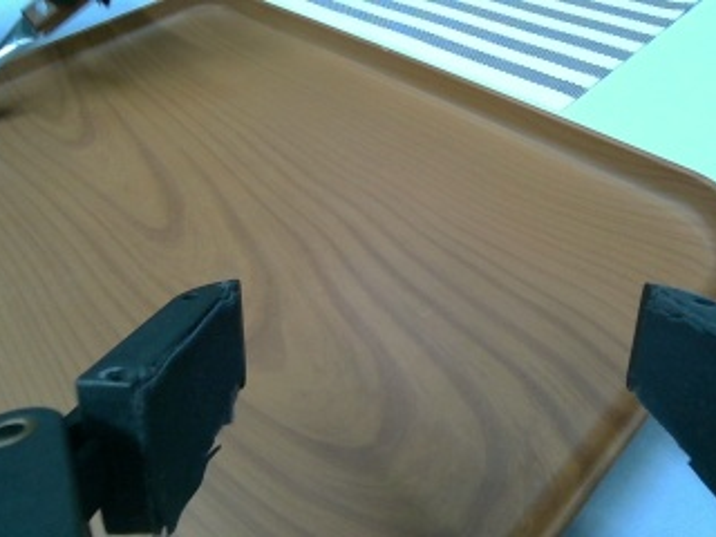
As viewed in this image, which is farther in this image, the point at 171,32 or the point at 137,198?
the point at 171,32

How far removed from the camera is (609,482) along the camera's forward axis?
0.389ft

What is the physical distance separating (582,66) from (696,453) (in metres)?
0.223

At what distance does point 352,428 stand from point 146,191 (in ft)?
0.484

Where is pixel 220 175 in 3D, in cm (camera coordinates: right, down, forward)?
(-6.1, -4.1, 22.0)

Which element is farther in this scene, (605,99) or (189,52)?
(189,52)

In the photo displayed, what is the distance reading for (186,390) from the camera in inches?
2.83

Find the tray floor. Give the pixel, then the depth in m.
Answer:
[363,224], 0.186 m

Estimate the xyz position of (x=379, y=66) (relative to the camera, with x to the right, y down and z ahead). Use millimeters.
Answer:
(12, -107, 256)

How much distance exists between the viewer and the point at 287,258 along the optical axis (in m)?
0.181

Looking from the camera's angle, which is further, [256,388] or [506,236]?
[506,236]

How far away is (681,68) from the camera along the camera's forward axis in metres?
0.230

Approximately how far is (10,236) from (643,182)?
0.258 m

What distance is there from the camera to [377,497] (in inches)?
4.82

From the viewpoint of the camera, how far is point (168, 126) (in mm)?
253

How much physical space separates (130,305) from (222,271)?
3.4 cm

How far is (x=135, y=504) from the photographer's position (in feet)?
0.211

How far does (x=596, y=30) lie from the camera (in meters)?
0.265
